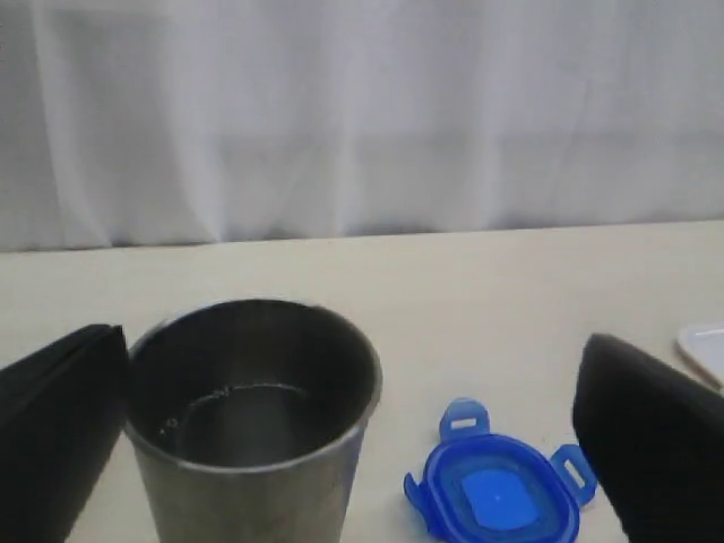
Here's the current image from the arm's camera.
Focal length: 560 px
Q1. Need to know if the spot at (196, 428) is further from the camera than the spot at (135, 284). Return a boolean.
A1. false

Q2. What is the depth value of the spot at (263, 206) in cm? Tell me briefly.
A2. It's roughly 56.7 centimeters from the lens.

Q3. Is the spot at (381, 318) less than 100 centimeters away from where the picture was taken? Return a boolean.
A3. true

Q4. Tell me how far it is between the spot at (135, 284) and the spot at (279, 19). Use cm. Tell me briefly.
A4. That's roughly 26.4 centimeters.

Q5. In this picture, how far from the camera is the spot at (32, 232) in cm? Tell me briefly.
A5. 51.9 centimeters or so.

